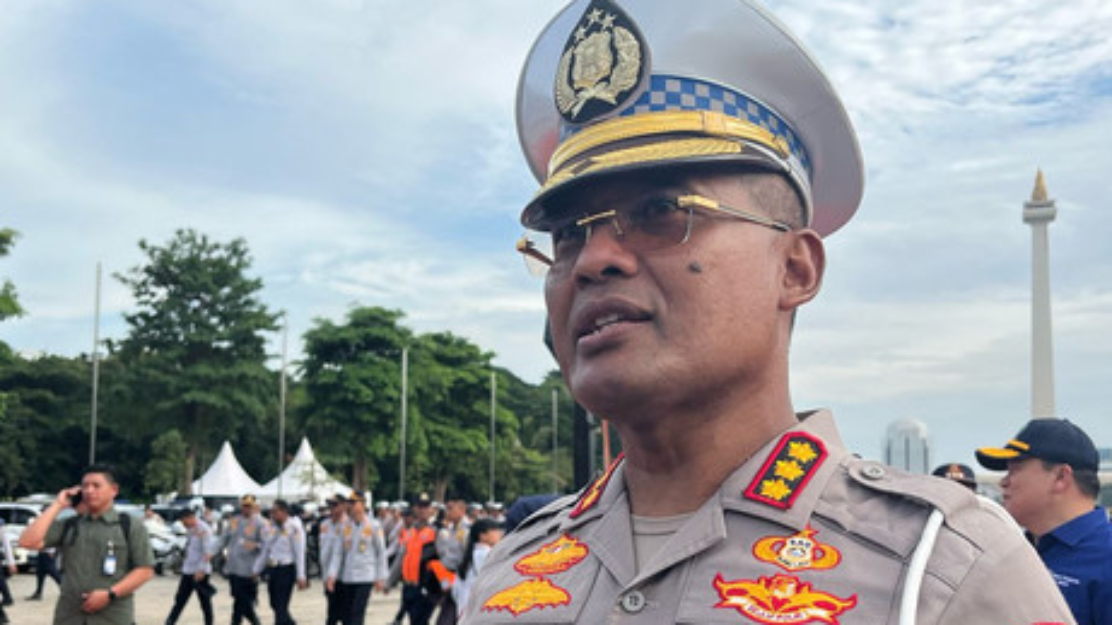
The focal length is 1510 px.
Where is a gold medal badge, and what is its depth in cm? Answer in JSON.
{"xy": [599, 63], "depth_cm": 89.1}
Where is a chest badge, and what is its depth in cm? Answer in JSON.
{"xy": [780, 602], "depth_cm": 79.8}
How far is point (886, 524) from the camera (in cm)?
81.0
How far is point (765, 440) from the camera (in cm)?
87.1
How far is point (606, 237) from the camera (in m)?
0.86
